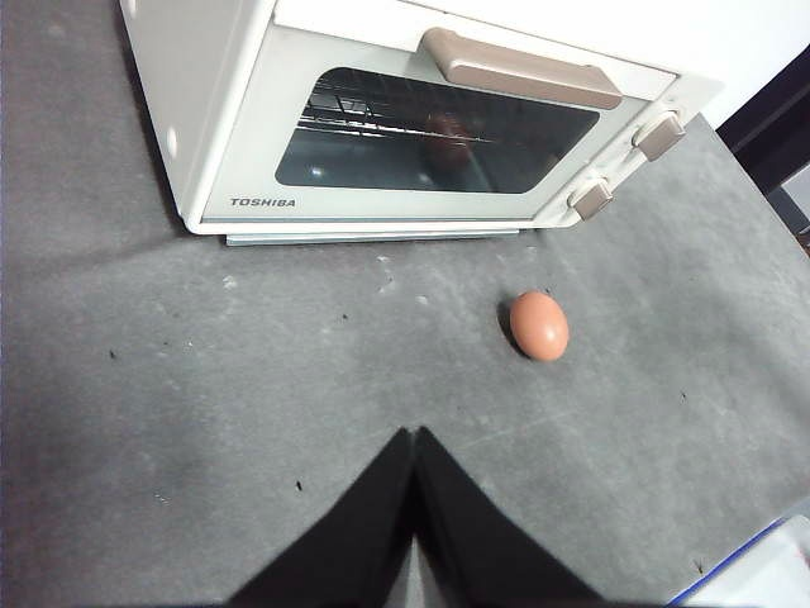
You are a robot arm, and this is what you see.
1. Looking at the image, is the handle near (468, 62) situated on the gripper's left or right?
Easy: right.
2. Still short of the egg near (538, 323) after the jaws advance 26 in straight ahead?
no
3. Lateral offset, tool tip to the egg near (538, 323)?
Just about 3.9 in right.
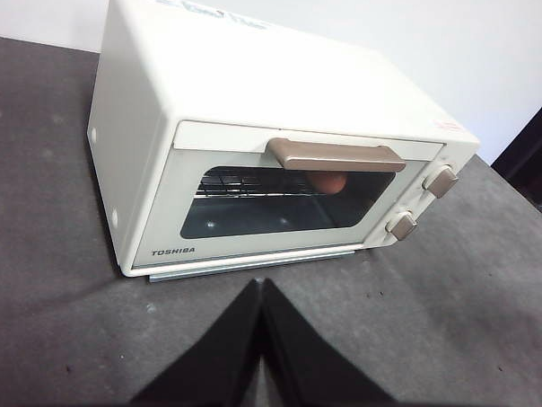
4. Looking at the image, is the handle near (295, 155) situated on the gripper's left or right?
Easy: right.
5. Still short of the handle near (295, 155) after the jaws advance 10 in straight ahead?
no
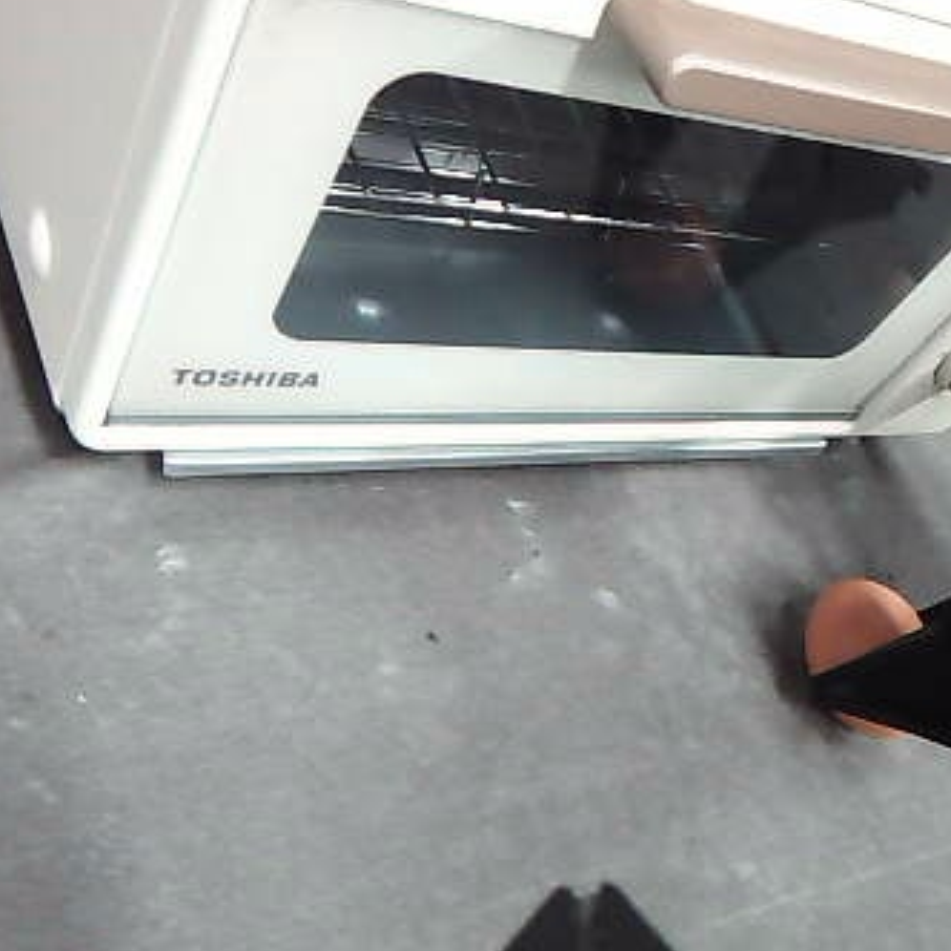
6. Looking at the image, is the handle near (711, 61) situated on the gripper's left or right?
Easy: right.
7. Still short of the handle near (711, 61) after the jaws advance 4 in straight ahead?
yes
